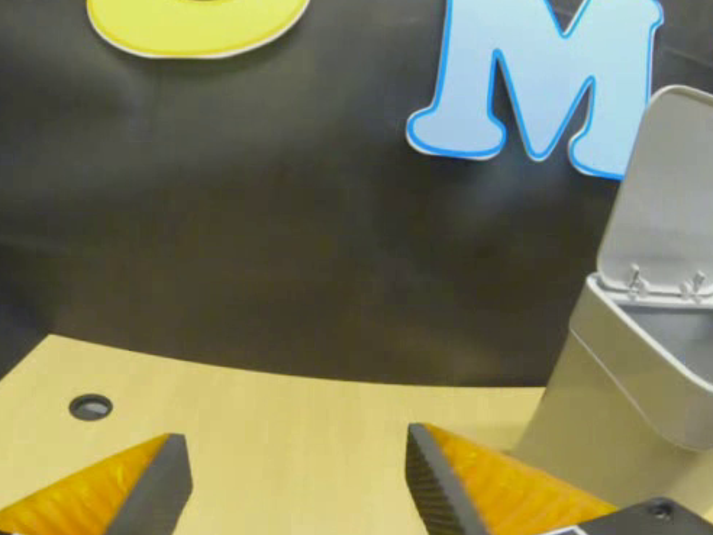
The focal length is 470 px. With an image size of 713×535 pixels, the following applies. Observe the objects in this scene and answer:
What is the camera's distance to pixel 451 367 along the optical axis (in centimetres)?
64.8

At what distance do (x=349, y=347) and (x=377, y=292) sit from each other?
0.100m

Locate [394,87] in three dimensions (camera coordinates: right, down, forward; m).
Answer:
(0.050, -0.234, 0.499)

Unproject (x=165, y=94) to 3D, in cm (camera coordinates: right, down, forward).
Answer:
(-22.3, -23.3, 48.2)

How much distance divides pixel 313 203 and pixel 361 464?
0.360 meters

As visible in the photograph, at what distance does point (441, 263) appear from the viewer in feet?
1.908

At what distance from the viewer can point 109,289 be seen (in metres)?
0.576

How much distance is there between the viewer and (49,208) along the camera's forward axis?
52.2 centimetres

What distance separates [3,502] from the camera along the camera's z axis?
31.2 cm

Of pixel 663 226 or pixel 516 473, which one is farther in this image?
pixel 663 226

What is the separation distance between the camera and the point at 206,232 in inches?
21.73

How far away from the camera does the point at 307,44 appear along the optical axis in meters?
0.475

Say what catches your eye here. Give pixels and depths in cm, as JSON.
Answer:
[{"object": "table", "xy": [261, 457], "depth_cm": 49.5}, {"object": "bin", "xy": [668, 406], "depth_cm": 24.3}, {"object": "lid", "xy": [689, 187], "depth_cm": 35.1}]

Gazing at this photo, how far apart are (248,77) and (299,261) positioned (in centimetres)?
26.2

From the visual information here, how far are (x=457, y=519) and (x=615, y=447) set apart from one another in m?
0.280

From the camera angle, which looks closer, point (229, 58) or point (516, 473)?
point (516, 473)

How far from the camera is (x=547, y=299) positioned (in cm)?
61.4

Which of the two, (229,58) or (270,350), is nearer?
(229,58)
